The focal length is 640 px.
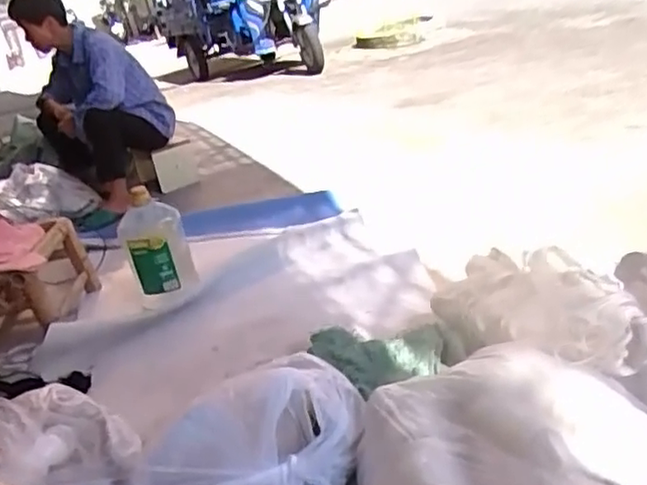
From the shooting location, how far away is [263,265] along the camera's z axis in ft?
5.771

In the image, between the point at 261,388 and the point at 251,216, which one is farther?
the point at 251,216

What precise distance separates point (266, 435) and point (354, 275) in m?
0.903

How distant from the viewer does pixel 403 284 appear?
1.659 meters

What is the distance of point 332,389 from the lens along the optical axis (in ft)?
3.014

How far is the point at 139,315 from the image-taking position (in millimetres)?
1697

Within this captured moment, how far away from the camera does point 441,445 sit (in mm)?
844

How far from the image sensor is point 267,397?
2.862 feet

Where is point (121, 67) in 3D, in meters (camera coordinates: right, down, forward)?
(-0.784, -0.681, 2.491)

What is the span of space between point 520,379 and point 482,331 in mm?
208

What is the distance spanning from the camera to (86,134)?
2.508 metres

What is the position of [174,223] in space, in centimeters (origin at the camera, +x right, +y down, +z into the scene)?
(-39.7, -5.2, 170.9)

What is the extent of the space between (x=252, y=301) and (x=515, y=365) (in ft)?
2.938

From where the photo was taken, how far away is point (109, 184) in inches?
102.26

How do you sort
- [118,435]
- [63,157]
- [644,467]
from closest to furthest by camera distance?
[644,467] < [118,435] < [63,157]

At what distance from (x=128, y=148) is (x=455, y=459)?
2318 mm

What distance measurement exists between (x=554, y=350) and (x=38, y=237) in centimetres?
148.9

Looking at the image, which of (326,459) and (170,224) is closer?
(326,459)

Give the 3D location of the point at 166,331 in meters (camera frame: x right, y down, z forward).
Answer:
(-0.403, 0.229, 1.643)

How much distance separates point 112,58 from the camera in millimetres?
2501

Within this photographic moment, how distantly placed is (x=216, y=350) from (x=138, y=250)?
1.215ft

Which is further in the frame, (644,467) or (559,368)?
(559,368)

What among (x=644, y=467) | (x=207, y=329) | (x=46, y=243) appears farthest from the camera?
(x=46, y=243)
